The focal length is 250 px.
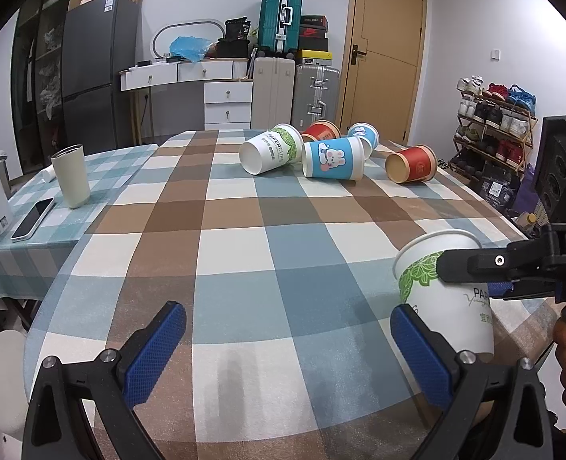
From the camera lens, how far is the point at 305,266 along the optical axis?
0.21 meters

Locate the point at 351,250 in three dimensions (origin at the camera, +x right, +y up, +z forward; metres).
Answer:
(0.067, -0.020, 0.232)

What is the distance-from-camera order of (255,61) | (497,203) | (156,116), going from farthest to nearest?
(156,116) > (255,61) > (497,203)

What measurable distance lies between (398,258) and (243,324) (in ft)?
0.38

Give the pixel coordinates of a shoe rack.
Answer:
[493, 122]

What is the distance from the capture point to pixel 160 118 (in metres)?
1.83

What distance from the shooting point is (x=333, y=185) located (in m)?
0.36

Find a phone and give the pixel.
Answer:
(33, 220)

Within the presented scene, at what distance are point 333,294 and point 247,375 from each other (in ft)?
0.30

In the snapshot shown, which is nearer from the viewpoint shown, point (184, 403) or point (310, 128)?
point (184, 403)

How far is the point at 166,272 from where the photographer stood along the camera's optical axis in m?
0.19

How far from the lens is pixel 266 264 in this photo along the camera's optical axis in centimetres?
20.8

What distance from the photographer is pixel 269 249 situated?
224 millimetres

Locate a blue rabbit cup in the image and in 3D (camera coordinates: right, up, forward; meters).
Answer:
[334,158], at (0.073, 0.103, 0.337)

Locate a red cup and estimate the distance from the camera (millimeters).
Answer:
(411, 164), 367 millimeters

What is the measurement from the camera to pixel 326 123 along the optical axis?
1.449ft

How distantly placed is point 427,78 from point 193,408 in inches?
122.34

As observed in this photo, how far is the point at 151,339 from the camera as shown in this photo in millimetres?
77

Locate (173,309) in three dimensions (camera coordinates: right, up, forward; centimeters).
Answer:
(-5.0, -3.6, 9.9)

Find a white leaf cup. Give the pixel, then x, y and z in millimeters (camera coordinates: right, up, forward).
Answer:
(268, 148), at (-21, 118, 342)

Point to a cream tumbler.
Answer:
[71, 176]

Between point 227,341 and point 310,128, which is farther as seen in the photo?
point 310,128
